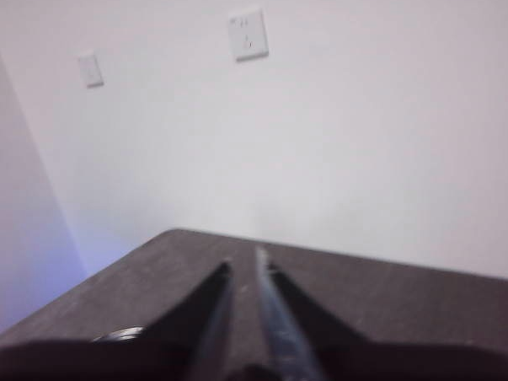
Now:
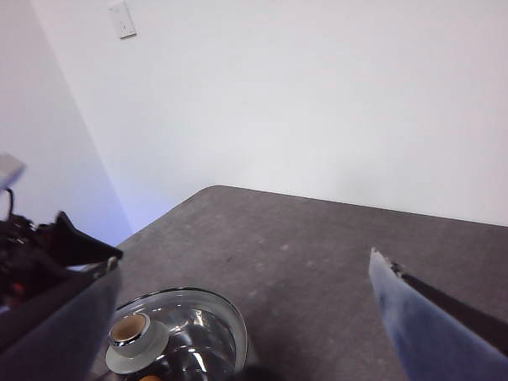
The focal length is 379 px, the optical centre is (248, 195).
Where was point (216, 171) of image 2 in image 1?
[178, 214]
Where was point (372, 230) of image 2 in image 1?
[326, 272]
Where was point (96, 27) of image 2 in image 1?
[64, 73]
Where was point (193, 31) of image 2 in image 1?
[160, 83]
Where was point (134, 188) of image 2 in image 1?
[91, 230]
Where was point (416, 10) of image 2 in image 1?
[359, 78]
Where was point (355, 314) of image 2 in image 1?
hidden
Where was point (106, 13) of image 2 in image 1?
[76, 61]
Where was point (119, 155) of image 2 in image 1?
[77, 197]
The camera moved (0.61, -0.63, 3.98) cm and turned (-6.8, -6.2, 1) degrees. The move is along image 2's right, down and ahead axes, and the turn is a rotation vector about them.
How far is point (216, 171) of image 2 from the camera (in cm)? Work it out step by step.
Match in image 1: (178, 214)
Lens distortion: small
Without the rotation = (178, 214) rotated by (6.8, 6.2, -1) degrees = (220, 170)
Parallax in x = 220 - 216 = 4 px, too small to triangulate
Depth by eye ≈ 111.3 cm
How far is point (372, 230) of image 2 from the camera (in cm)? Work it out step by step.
Match in image 1: (326, 272)
Lens distortion: small
Without the rotation = (326, 272) rotated by (6.8, 6.2, -1) degrees = (369, 226)
Parallax in y = 226 - 230 = -4 px, too small to triangulate
Depth by eye ≈ 78.2 cm
